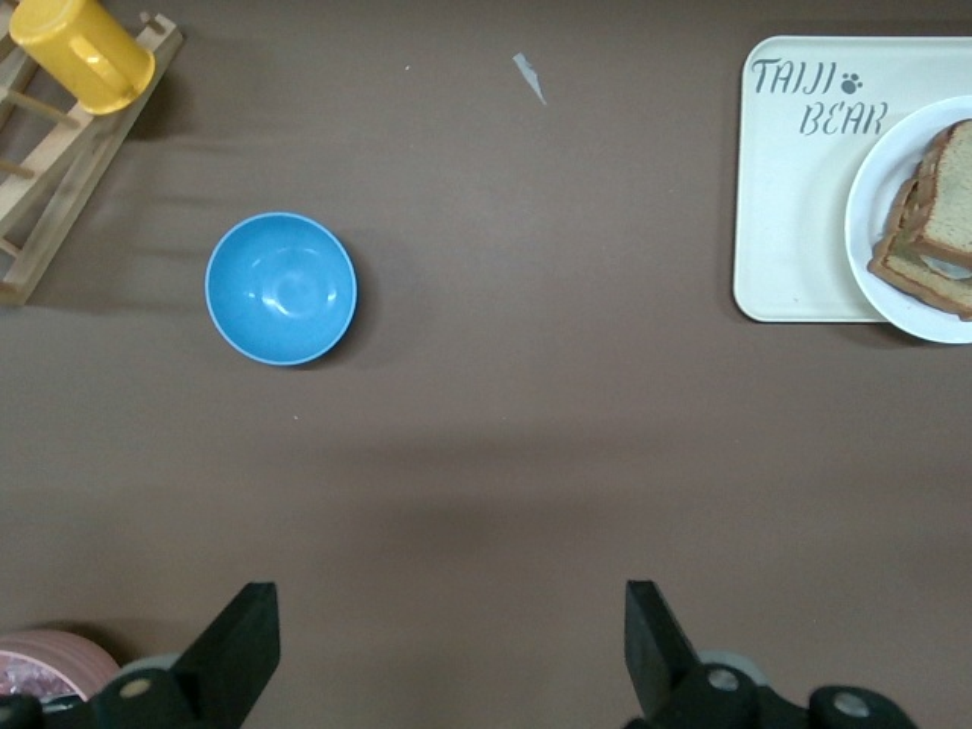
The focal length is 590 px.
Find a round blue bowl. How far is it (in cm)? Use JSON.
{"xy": [281, 284], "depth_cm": 55.4}
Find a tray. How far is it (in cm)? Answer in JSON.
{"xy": [822, 94], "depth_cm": 55.5}
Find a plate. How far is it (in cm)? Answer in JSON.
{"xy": [892, 160], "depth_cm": 54.9}
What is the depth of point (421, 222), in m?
0.561
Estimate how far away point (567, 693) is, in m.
0.610
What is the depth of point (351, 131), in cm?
55.2
